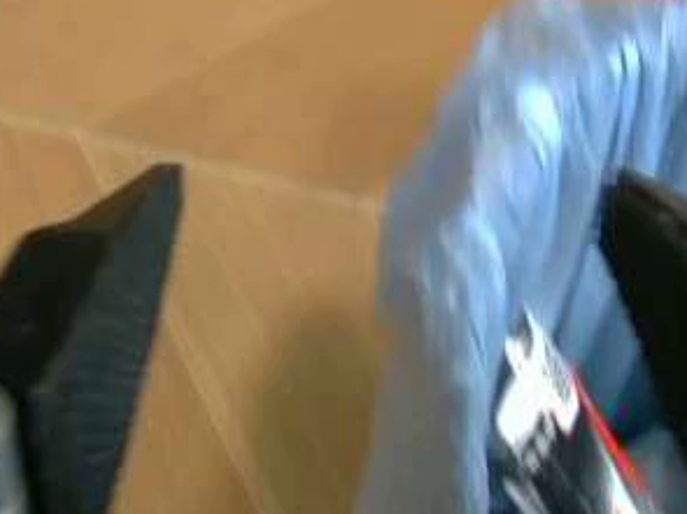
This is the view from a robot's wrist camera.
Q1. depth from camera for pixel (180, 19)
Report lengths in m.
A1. 0.529 m.

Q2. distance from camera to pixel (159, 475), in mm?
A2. 394 mm.

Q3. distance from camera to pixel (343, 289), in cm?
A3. 44.7 cm.

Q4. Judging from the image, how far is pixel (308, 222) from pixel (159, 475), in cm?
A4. 14.4 cm.

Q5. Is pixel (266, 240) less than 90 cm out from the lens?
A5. Yep.

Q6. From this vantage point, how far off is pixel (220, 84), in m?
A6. 0.506 m.

